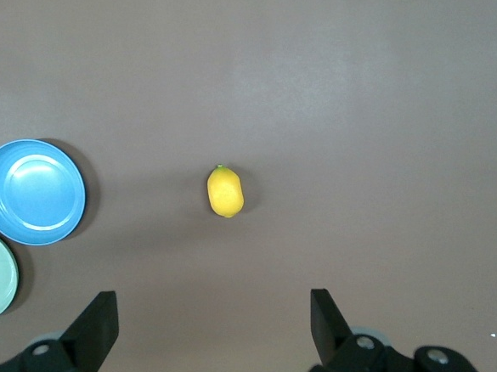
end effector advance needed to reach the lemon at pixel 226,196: 38.1 cm
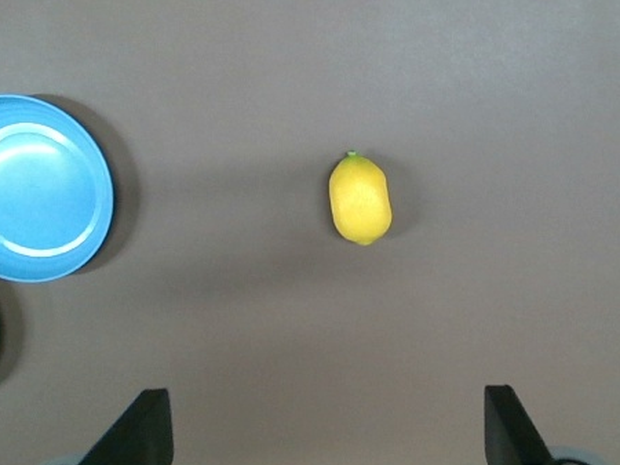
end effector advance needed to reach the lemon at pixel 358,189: 34.1 cm
